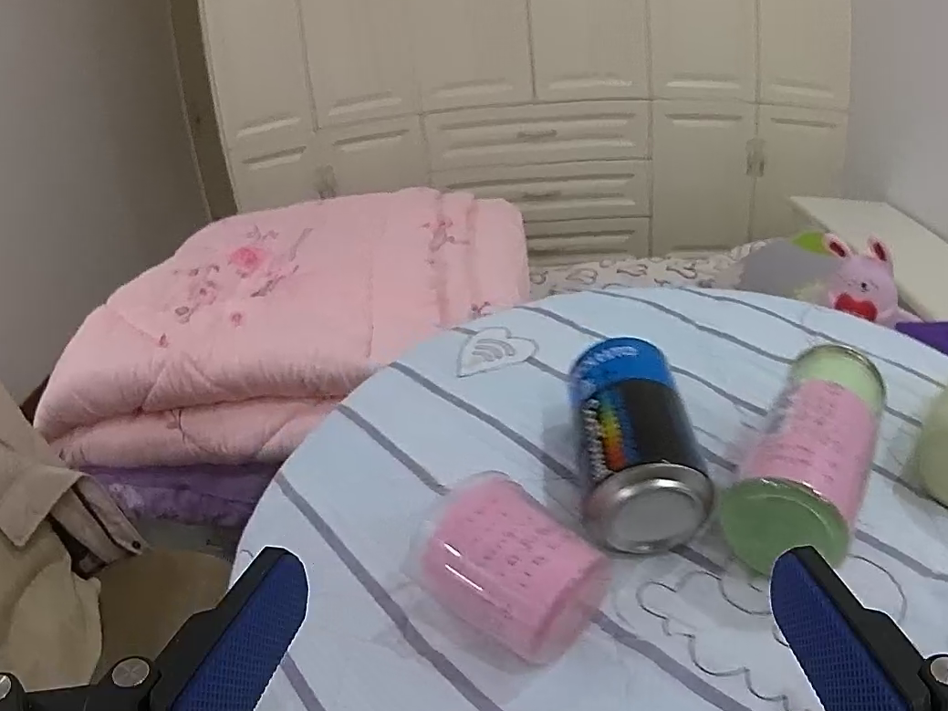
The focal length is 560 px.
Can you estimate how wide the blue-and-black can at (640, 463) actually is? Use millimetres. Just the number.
57
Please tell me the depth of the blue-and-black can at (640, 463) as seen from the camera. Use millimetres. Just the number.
246
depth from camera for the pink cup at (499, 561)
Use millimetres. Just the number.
213
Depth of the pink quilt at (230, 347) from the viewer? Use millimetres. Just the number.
787
